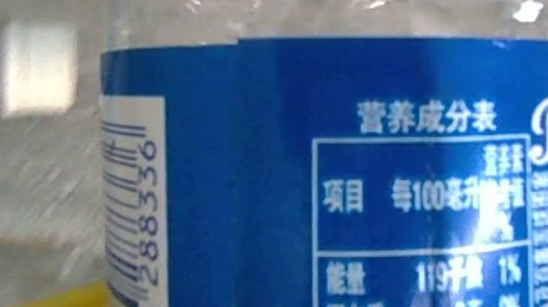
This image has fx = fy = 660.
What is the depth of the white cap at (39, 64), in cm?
21.5
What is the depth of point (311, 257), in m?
0.053
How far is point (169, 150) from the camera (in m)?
0.057
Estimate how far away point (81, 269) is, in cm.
23.0
